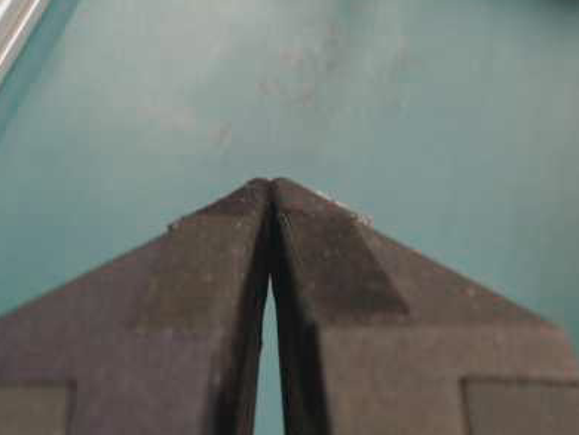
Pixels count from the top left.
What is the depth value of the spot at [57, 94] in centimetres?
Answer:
About 28.8 cm.
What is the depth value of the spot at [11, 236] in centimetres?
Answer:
About 26.4 cm.
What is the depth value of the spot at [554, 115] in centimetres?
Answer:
About 32.3 cm.
